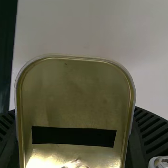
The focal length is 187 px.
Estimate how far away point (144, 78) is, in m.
0.20
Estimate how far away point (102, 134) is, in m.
0.09
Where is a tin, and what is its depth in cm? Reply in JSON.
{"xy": [74, 93], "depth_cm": 9.0}
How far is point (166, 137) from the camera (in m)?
0.08
